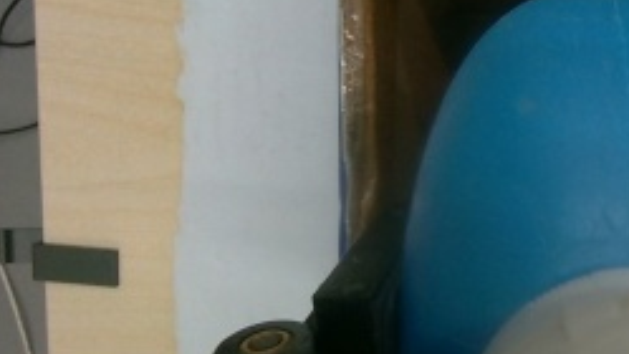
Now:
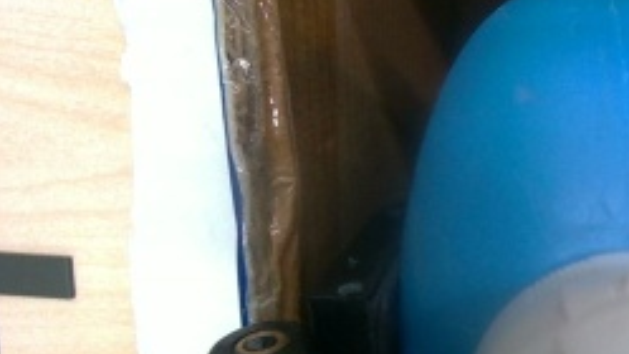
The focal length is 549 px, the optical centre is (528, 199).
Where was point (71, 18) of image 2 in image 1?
[134, 43]
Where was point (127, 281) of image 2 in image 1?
[167, 273]
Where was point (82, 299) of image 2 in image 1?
[125, 288]
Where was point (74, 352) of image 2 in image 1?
[115, 335]
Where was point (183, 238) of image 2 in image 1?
[220, 235]
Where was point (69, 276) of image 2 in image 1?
[115, 267]
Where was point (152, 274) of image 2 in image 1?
[191, 266]
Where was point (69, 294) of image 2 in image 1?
[114, 283]
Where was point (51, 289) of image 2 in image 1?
[99, 278]
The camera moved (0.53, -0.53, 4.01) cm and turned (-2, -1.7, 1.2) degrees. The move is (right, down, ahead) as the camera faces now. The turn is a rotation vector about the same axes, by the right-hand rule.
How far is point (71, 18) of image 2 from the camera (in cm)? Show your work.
Match in image 1: (134, 43)
Lens distortion: small
With the camera's turn undone = (134, 43) rotated by (2, 1.7, -1.2) degrees = (151, 34)
Shift in x = 151 − 71 = 80 px
Pixels from centre = 151 − 528 = -377 px
Depth = (focal length × move right − pixels from centre × move ahead) ÷ shift = (549 × 0.53 − (-377) × 4.01) ÷ 80 = (290.97 − (-1511.77)) ÷ 80 = 1802.74 ÷ 80 = 22.5 cm
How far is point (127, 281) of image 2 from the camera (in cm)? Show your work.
Match in image 1: (167, 273)
Lens distortion: small
With the camera's turn undone = (167, 273) rotated by (2, 1.7, -1.2) degrees = (193, 260)
Shift in x = 193 − 127 = 66 px
Pixels from centre = 193 − 528 = -335 px
Depth = (focal length × move right − pixels from centre × move ahead) ÷ shift = (549 × 0.53 − (-335) × 4.01) ÷ 66 = (290.97 − (-1343.35)) ÷ 66 = 1634.32 ÷ 66 = 24.8 cm
